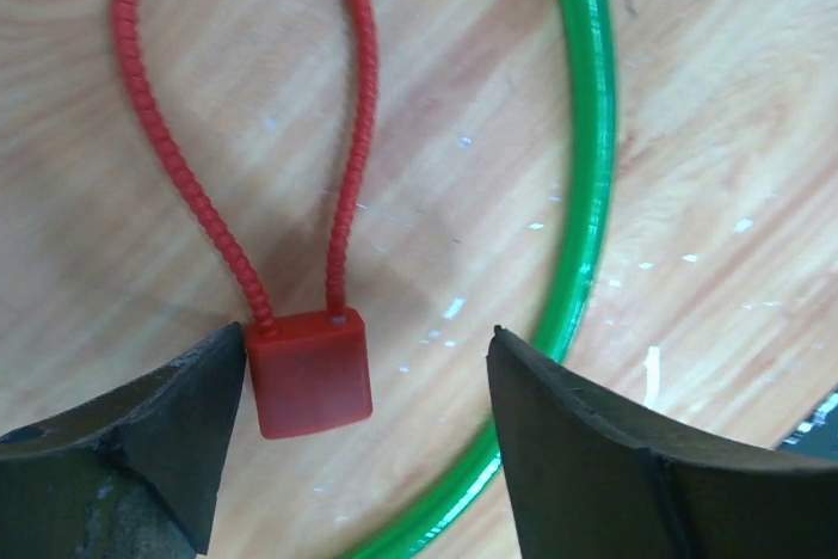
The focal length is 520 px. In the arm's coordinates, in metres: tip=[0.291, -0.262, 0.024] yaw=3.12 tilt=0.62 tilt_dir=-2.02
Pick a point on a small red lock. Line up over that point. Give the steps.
Small red lock: pixel (307, 358)
Where the gripper would land: (366, 337)
Offset right in the image ~ -0.018 m
Offset up in the image ~ -0.003 m
Image right, in the arm's axes = (cos(yaw), sin(yaw)) = (cos(3.12), sin(3.12)) = (-1.000, 0.022)
Image up, in the arm's axes = (-sin(yaw), cos(yaw)) = (-0.022, -1.000)
Move = offset right * image right + offset up * image up = -0.018 * (-1.000, 0.022) + (-0.003) * (-0.022, -1.000) = (0.018, 0.003) m
Goal = tip + move = (0.291, -0.262) + (0.018, 0.003) = (0.309, -0.259) m
Distance to move = sqrt(0.018**2 + 0.003**2) = 0.018 m
Lined up already (within 0.02 m)? 0.018 < 0.02, so yes
